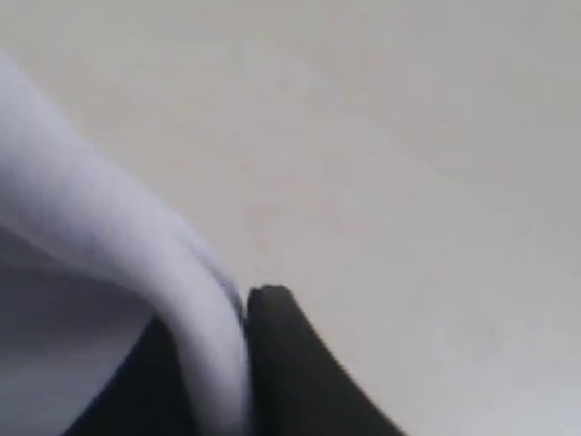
- Are the camera and the surface at (528, 335) separated by more than 7 inches? Reply YES or NO.
= YES
- Let me check the distance from the surface at (414, 311) to the surface at (381, 126). [inches]
= 2.1
- What's the depth of the surface at (303, 147) in this frame in inches?
= 8.5
- Would the surface at (391, 130) be more than 5 inches from the camera in this shot? Reply YES or NO.
= YES
- depth of the surface at (381, 126)
[inches]
= 9.0
- How far is the surface at (471, 249) to the surface at (528, 335) in inches?
= 1.2
- For this image, determine the depth of the surface at (313, 189). [inches]
= 8.6
- Q: distance between the surface at (391, 130) and the surface at (303, 147) in inches?
= 1.1
